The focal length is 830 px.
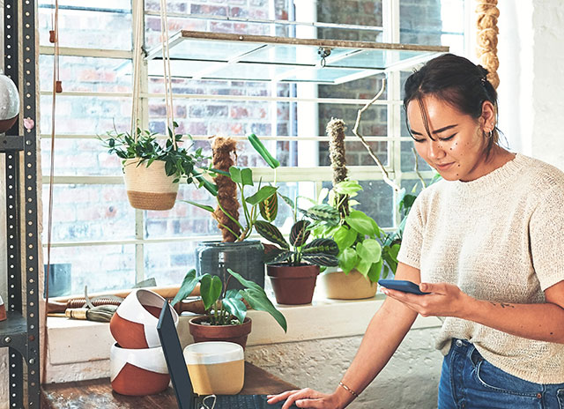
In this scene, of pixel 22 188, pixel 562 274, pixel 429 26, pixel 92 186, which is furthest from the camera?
pixel 429 26

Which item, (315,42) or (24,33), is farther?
(315,42)

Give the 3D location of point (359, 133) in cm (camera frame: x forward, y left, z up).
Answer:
(336, -31, 29)

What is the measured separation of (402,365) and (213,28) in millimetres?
1432

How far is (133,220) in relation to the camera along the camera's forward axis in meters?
2.99

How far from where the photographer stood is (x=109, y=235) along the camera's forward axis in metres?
2.95

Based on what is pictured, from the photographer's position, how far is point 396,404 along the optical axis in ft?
10.1

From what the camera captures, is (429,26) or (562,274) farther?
(429,26)

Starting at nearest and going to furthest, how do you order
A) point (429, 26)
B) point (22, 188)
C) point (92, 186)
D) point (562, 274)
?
point (562, 274) < point (22, 188) < point (92, 186) < point (429, 26)

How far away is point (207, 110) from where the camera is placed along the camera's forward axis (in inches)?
122

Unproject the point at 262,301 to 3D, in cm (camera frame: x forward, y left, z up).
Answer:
(241, 6, -28)

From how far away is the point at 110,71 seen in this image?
9.61 feet

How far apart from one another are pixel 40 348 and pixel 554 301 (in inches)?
58.8

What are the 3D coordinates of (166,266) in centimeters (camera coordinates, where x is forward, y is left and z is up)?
(305, 42, -23)

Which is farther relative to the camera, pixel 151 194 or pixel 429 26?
pixel 429 26

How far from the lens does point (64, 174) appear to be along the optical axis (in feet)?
9.42

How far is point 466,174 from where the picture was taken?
83.3 inches

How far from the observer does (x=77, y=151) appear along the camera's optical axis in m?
2.88

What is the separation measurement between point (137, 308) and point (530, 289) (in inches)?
41.5

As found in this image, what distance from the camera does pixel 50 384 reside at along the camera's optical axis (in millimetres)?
2479

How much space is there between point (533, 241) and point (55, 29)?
1.52m

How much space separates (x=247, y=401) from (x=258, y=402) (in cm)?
3

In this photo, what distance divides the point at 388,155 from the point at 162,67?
1009 millimetres
